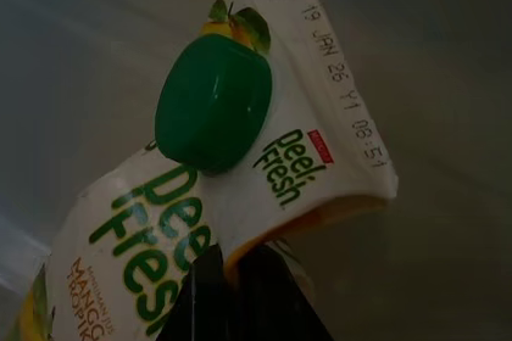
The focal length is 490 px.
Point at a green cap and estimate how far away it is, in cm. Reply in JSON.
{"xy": [211, 110], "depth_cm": 8.8}
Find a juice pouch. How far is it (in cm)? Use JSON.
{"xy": [315, 168], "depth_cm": 8.0}
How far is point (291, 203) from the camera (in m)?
0.081
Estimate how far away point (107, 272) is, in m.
0.124
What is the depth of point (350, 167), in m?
0.080
